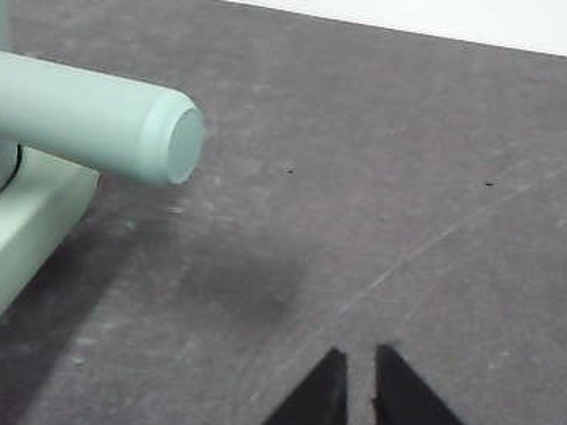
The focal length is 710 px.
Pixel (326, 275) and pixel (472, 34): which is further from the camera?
Pixel (472, 34).
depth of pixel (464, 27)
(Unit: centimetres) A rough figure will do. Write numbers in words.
Sixty-nine centimetres.
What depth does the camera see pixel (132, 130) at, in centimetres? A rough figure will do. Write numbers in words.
Twenty-two centimetres.
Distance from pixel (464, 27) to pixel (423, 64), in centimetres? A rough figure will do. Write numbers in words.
Ten centimetres.
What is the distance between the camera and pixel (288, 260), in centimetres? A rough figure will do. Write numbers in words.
Thirty-six centimetres.
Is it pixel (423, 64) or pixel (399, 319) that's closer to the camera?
Pixel (399, 319).
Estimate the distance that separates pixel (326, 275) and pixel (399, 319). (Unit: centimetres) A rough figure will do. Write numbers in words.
Four centimetres.
